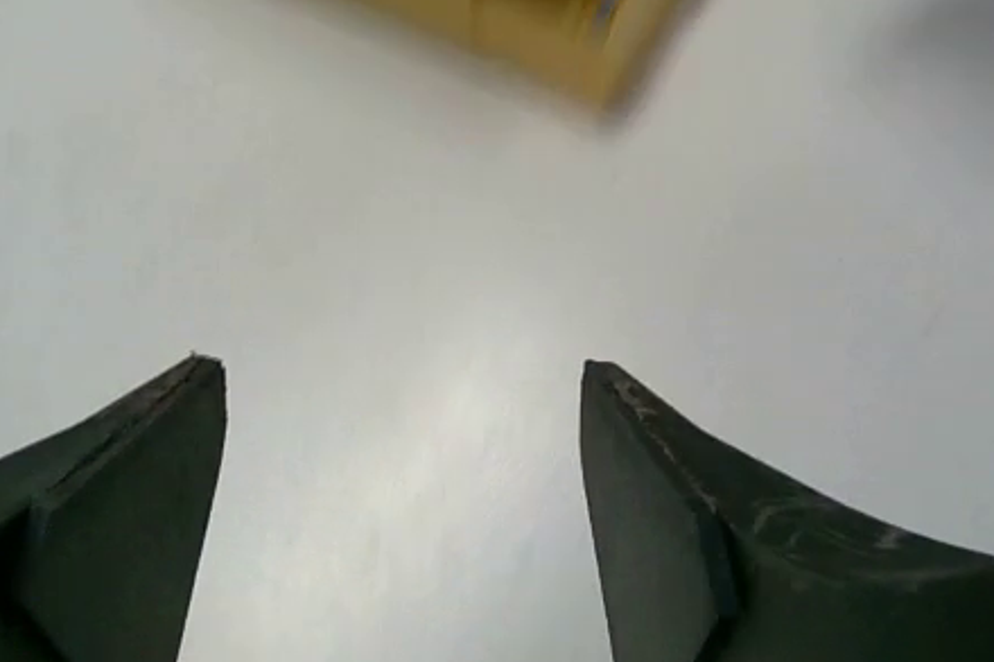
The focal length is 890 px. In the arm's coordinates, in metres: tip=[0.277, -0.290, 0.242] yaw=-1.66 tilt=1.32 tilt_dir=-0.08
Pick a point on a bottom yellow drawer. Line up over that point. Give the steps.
Bottom yellow drawer: pixel (579, 39)
Where the gripper would land: (457, 562)
Error right in the image: about 0.058 m
Error up in the image: about 0.212 m
Image right, in the arm's axes = (cos(yaw), sin(yaw)) = (cos(-1.66), sin(-1.66)) = (-0.089, -0.996)
Image up, in the arm's axes = (-sin(yaw), cos(yaw)) = (0.996, -0.089)
Move = error right * image right + error up * image up = 0.058 * (-0.089, -0.996) + 0.212 * (0.996, -0.089) = (0.206, -0.077) m
Goal = tip + move = (0.277, -0.290) + (0.206, -0.077) = (0.483, -0.367) m
Distance to move = sqrt(0.206^2 + (-0.077)^2) = 0.220 m
Lined up before the move (within 0.02 m)? 0.220 >= 0.02, so no
